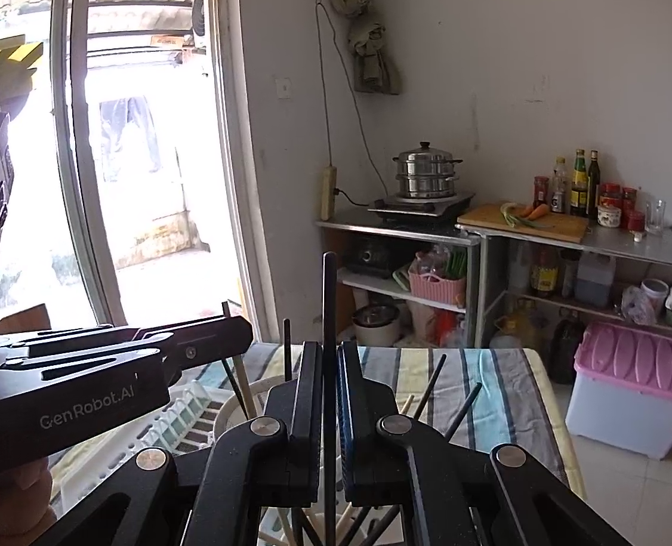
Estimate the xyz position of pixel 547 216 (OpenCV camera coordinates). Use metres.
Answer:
(0.780, -0.202, 1.181)

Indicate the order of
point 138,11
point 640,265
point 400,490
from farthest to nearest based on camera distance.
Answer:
point 138,11
point 640,265
point 400,490

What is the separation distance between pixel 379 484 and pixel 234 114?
148.2 cm

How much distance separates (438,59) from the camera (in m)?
1.460

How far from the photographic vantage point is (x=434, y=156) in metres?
1.354

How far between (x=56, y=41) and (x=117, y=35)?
1909 millimetres

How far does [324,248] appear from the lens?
1.683m

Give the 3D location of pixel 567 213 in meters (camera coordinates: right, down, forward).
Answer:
(0.903, -0.222, 1.215)

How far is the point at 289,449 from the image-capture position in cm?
7.7

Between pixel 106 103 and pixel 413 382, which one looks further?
pixel 106 103

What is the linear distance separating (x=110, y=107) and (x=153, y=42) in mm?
693

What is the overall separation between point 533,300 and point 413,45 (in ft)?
4.275

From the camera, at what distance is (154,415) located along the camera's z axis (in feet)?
1.489

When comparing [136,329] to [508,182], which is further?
[508,182]

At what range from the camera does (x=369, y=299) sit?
1818 millimetres

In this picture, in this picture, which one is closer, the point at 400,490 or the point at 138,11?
the point at 400,490

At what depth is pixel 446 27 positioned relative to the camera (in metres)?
1.370

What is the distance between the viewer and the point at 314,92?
4.764ft

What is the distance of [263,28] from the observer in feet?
3.993

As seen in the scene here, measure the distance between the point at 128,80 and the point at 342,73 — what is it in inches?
83.23

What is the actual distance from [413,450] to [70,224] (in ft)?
4.324

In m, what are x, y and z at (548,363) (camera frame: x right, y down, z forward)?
(0.945, 0.409, 1.407)

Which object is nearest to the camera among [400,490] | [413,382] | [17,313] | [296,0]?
[400,490]
